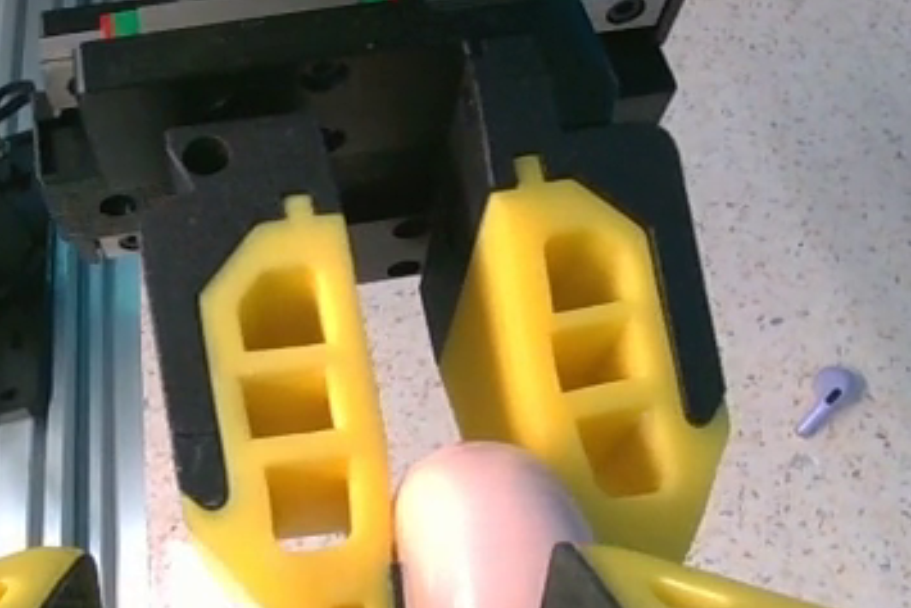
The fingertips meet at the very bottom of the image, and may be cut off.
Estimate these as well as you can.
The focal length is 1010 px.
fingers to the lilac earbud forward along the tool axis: 26 centimetres
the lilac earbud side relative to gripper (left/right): right
